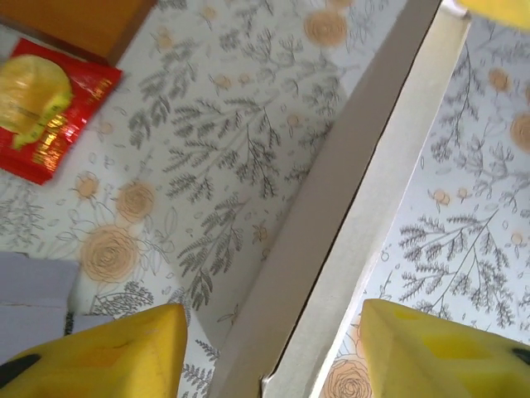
alignment offset from the gripper's centerline to the red snack packet (centimetres): 16.3 left, then 4.0 up
approach-axis distance from fingertips to the red snack packet (centimetres): 17.9
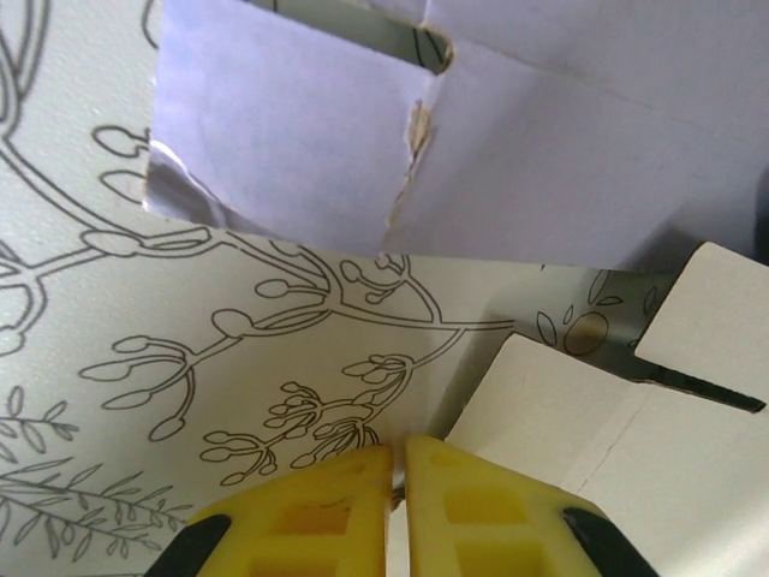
alignment offset from the gripper's centerline to the paper box at pixel [591, 132] (centimetres): 2.7 right, then 6.3 up
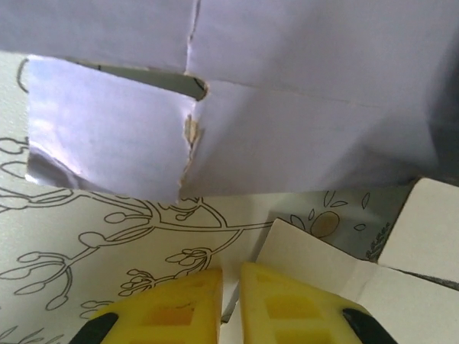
alignment offset from the gripper's centerline to the paper box at pixel [406, 289] (centimetres): 5.9 right, then 0.8 down
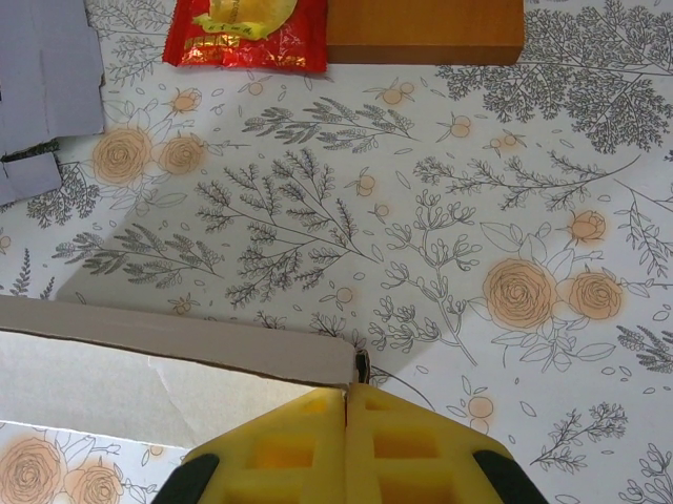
alignment offset from the gripper's centerline to the paper box at pixel [49, 49] (centimetres): 19.6 left, then 7.9 up
